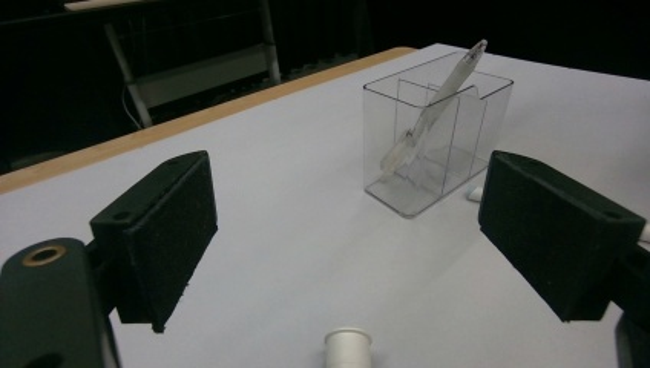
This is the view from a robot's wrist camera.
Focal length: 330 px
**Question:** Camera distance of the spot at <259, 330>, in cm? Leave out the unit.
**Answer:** 21

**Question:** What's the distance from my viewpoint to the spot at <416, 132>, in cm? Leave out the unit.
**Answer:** 23

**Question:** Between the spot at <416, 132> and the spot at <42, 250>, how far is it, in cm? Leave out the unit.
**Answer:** 21

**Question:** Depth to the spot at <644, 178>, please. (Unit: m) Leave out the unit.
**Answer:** 0.30

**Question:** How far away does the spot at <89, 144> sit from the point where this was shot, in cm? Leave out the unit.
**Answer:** 168

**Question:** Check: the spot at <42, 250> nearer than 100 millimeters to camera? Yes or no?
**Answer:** yes

